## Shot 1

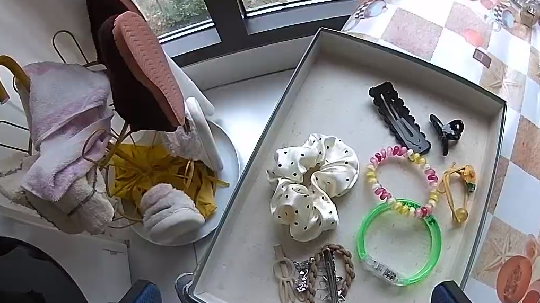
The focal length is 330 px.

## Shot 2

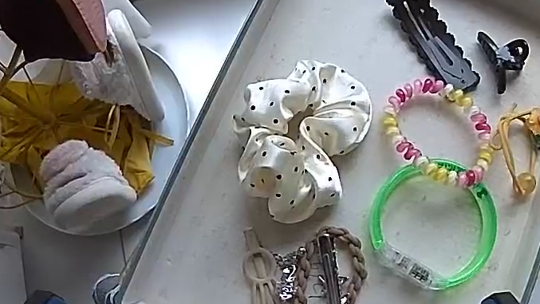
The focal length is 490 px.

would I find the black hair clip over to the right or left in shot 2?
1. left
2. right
2.
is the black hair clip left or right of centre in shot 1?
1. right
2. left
1.
